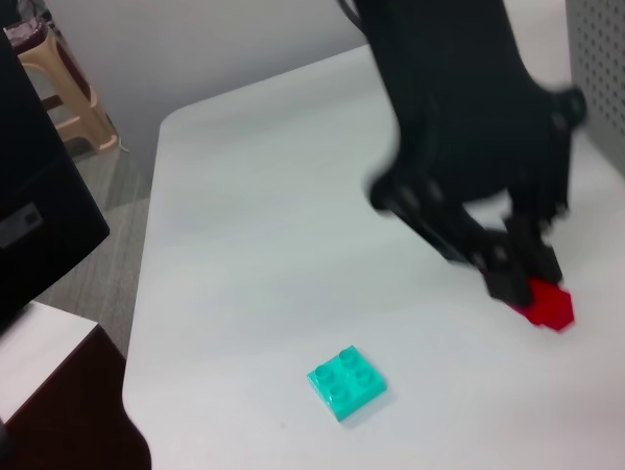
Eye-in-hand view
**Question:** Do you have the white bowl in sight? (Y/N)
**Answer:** N.

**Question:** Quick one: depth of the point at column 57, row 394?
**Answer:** Around 748 mm.

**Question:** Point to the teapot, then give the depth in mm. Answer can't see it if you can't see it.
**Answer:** can't see it

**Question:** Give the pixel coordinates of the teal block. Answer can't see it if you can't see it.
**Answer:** column 345, row 382

